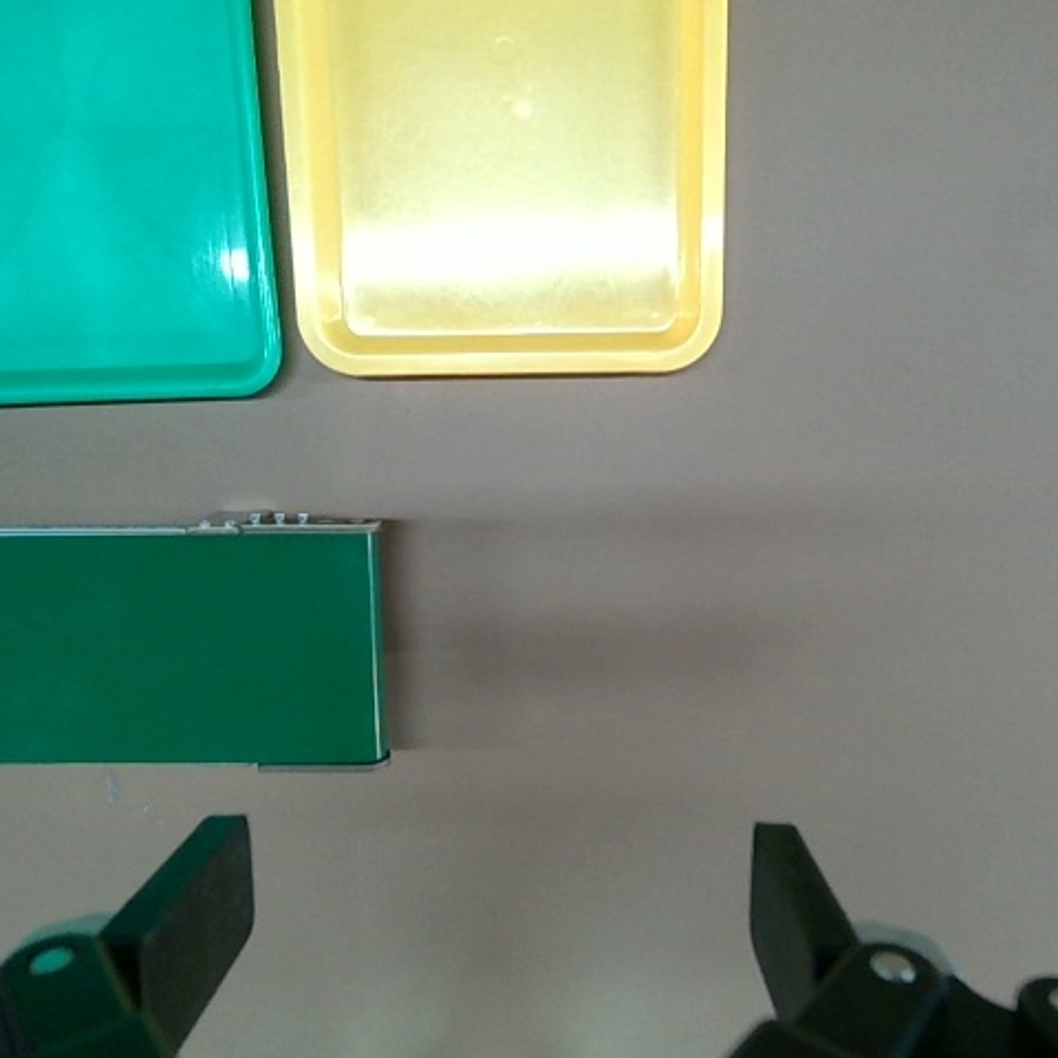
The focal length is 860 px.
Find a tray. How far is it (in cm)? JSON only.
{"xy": [503, 164], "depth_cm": 53.7}
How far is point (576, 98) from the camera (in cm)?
52.9
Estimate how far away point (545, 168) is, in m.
0.538
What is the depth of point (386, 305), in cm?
55.3
